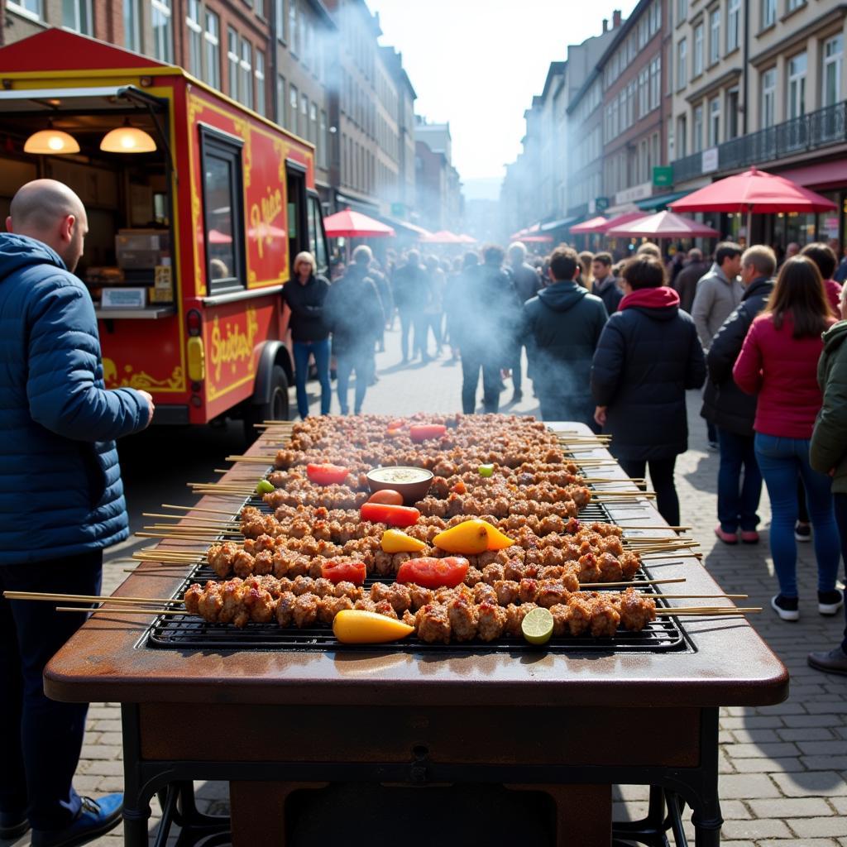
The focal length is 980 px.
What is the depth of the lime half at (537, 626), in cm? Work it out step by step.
Edges: (537, 606), (537, 645)
Physical size ≈ 9.8 cm
Apparent size = 645 − 606 = 39 px
Depth = focal length × physical size / apparent size = 980 × 9.8 / 39 = 246.3 cm
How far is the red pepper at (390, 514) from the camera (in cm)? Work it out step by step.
Edges: (360, 511), (419, 518)
Physical size ≈ 20.8 cm
Apparent size = √((419 − 360)² + (518 − 511)²) = 59 px
Depth = focal length × physical size / apparent size = 980 × 20.8 / 59 = 345.5 cm
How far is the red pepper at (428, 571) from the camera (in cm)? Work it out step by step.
Edges: (397, 573), (468, 572)
Physical size ≈ 20.6 cm
Apparent size = √((468 − 397)² + (573 − 572)²) = 71 px
Depth = focal length × physical size / apparent size = 980 × 20.6 / 71 = 284.3 cm
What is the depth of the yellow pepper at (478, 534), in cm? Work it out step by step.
Edges: (434, 545), (504, 534)
Physical size ≈ 22.1 cm
Apparent size = √((504 − 434)² + (545 − 534)²) = 71 px
Depth = focal length × physical size / apparent size = 980 × 22.1 / 71 = 305.0 cm
